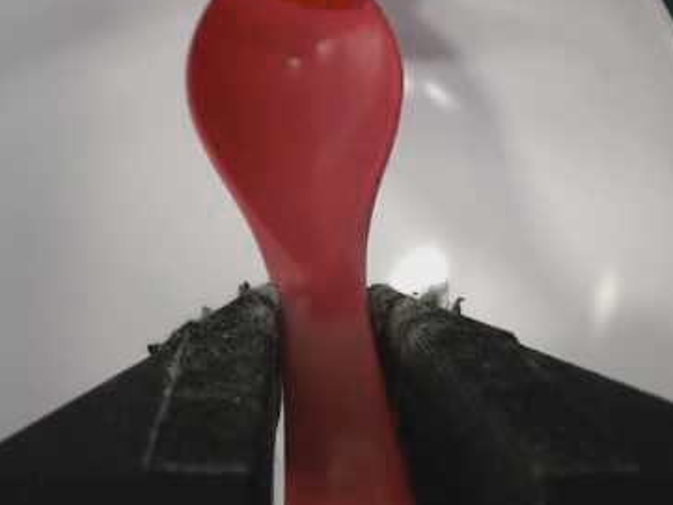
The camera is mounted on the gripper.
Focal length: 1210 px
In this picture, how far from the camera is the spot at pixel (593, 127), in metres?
Roughly 0.215 metres from the viewpoint.
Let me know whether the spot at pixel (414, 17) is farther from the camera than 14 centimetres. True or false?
True.
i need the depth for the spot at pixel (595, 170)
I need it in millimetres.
The depth is 217 millimetres.
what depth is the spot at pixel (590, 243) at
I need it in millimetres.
Roughly 220 millimetres.
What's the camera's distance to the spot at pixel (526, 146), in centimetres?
It's about 23.0 centimetres away.
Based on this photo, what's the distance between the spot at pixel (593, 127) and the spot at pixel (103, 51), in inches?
Straight line: 3.8 inches.
